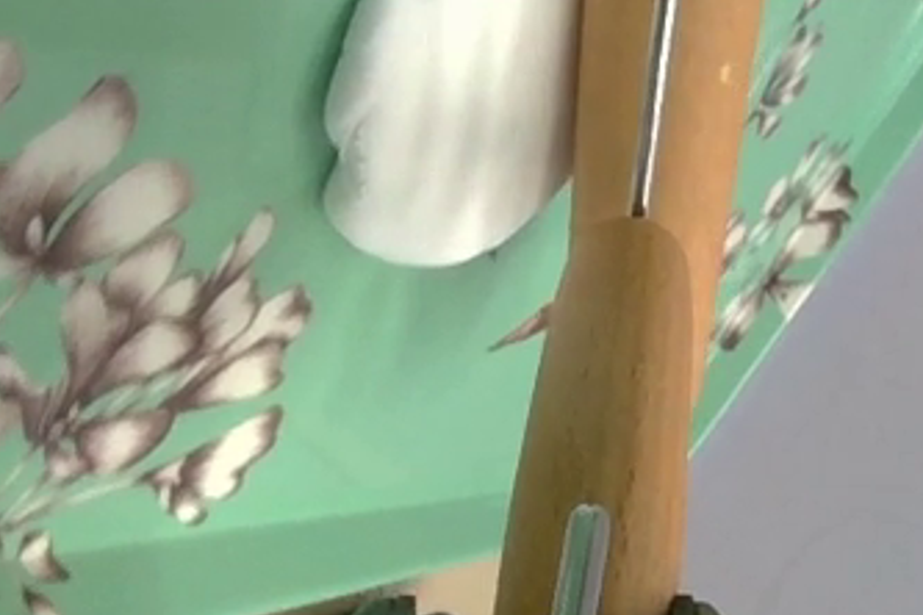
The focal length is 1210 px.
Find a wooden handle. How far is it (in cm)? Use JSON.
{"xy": [608, 433], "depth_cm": 16.5}
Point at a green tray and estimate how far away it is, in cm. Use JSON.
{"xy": [51, 419], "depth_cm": 18.5}
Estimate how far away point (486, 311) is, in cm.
29.4
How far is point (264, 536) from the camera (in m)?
0.269
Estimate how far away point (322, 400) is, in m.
0.255
